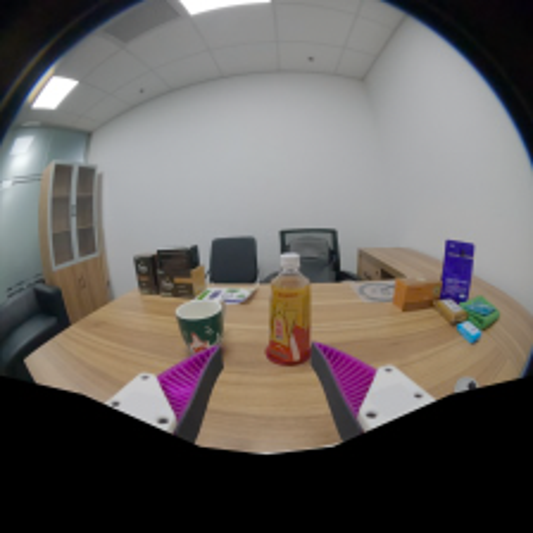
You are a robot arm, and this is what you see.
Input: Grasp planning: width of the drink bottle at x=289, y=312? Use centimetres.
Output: 6.5 cm
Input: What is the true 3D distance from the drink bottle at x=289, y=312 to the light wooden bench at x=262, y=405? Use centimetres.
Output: 15.0 cm
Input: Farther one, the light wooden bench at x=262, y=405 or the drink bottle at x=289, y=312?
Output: The drink bottle
